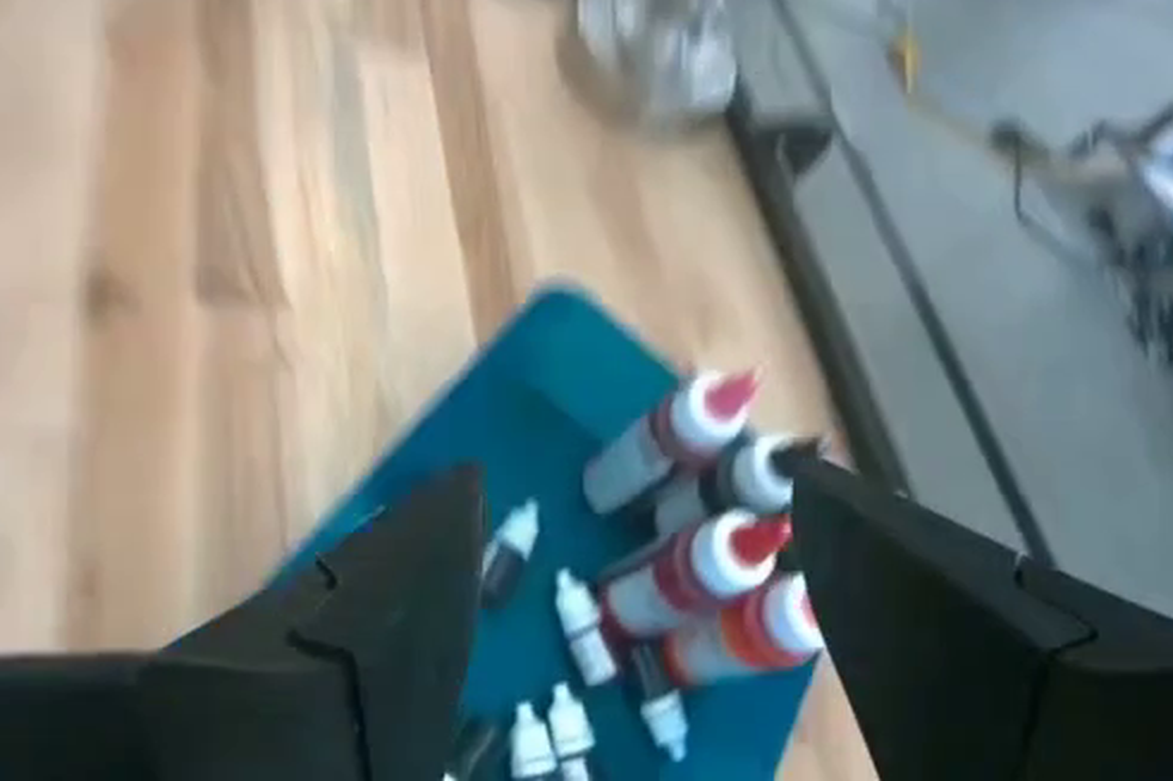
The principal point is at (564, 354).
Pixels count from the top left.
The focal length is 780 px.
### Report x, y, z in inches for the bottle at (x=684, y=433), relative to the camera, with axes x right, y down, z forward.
(1.9, 1.2, 12.3)

